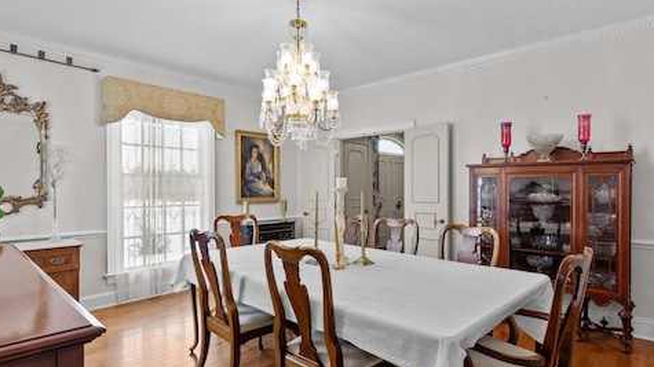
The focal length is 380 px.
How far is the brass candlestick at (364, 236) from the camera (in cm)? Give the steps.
Edge pixels: (366, 215), (361, 265)
Actual size ≈ 34.5 cm
Apparent size = √((366 − 361)² + (265 − 215)²) = 50 px
Distance = focal length × actual size ÷ apparent size = 380 × 34.5 ÷ 50 = 262.2 cm
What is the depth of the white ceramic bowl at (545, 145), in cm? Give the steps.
Edge pixels: (527, 138), (563, 138)
Actual size ≈ 31.2 cm
Apparent size = 563 − 527 = 36 px
Distance = focal length × actual size ÷ apparent size = 380 × 31.2 ÷ 36 = 329.3 cm
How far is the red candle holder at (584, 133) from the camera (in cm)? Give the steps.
Edge pixels: (584, 113), (584, 158)
Actual size ≈ 36.2 cm
Apparent size = 158 − 113 = 45 px
Distance = focal length × actual size ÷ apparent size = 380 × 36.2 ÷ 45 = 305.7 cm
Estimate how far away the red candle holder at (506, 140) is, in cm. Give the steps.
Edge pixels: (506, 121), (506, 158)
Actual size ≈ 34.1 cm
Apparent size = 158 − 121 = 37 px
Distance = focal length × actual size ÷ apparent size = 380 × 34.1 ÷ 37 = 350.2 cm
